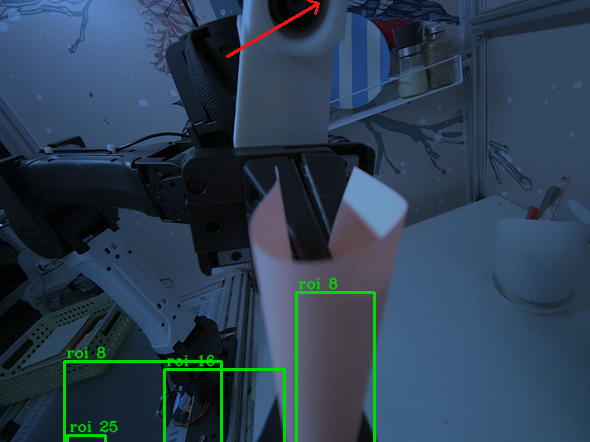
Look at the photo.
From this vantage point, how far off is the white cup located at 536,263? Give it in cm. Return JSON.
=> {"answer_cm": 37.9}
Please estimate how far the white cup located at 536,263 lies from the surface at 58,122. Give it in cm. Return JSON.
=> {"answer_cm": 94.3}
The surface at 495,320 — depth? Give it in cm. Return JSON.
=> {"answer_cm": 43.9}
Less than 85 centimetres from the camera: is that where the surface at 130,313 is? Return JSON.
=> {"answer": true}
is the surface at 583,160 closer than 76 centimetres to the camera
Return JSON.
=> {"answer": true}
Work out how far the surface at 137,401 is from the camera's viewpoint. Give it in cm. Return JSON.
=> {"answer_cm": 56.9}
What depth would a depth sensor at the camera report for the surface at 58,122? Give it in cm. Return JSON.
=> {"answer_cm": 61.0}
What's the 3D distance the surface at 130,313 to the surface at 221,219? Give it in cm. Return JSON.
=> {"answer_cm": 38.1}
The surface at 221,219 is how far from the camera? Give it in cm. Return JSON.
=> {"answer_cm": 13.7}
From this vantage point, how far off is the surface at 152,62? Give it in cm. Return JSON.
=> {"answer_cm": 58.4}
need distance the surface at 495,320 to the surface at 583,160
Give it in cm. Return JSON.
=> {"answer_cm": 34.5}
